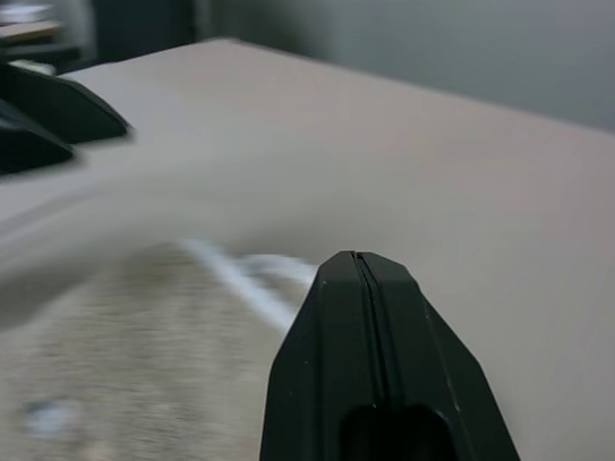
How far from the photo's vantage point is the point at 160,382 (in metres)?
0.18

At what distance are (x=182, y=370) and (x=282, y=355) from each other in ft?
0.42

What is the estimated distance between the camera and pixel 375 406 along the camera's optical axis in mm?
59

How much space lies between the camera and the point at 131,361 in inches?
7.27

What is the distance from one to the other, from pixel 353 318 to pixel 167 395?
0.430ft

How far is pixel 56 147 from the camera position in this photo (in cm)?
14.8

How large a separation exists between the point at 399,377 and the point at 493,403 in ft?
0.04

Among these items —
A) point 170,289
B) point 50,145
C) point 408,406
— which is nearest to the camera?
point 408,406

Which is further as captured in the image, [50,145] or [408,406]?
[50,145]

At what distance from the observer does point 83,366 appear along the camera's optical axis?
7.22 inches

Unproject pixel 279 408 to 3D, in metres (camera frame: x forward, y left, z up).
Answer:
(0.061, 0.004, -0.024)

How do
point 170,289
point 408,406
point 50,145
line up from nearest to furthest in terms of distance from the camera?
point 408,406, point 50,145, point 170,289

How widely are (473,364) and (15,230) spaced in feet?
1.06

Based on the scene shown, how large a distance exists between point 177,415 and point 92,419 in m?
0.03

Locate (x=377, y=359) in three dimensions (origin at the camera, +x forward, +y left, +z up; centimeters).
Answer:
(6.5, -1.0, -1.9)

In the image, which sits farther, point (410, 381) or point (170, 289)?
point (170, 289)

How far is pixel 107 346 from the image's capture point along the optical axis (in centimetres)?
19.1

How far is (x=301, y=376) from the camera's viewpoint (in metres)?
0.06

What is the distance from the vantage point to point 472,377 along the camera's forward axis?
6.4 cm

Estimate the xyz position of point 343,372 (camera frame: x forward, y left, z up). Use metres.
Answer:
(0.062, -0.005, -0.019)

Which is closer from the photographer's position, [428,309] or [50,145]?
[428,309]

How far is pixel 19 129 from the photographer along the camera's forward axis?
14.1 centimetres

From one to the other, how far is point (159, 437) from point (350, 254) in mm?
119
